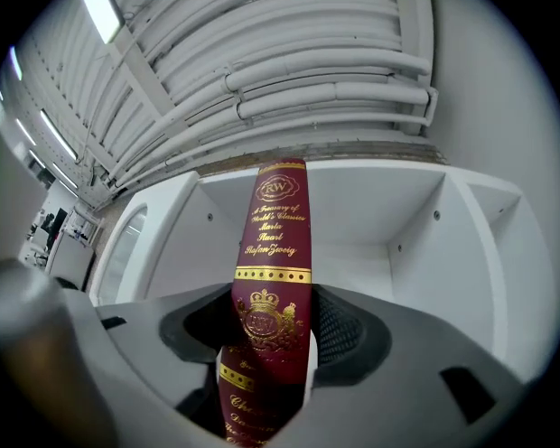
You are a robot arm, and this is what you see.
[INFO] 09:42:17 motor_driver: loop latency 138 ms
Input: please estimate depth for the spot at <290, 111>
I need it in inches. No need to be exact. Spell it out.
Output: thirty inches
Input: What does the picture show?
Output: A fisheye view shows a gripper's two dark-tipped fingers around a maroon book with gold decoration, with another similar book below, white shelving behind and pipes along the ceiling.
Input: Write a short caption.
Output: A gripper holds a dark red book with gold lettering in front of a white shelf.
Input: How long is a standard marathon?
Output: A standard marathon is about 42.2 kilometres long.
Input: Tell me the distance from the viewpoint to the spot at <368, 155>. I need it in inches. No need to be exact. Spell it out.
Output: twenty-three inches
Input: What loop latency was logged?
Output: 138 ms
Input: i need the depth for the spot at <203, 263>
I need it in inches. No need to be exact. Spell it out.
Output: nine inches
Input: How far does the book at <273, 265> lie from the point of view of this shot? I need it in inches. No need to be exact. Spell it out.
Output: three inches
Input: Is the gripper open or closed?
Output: Closed on an object
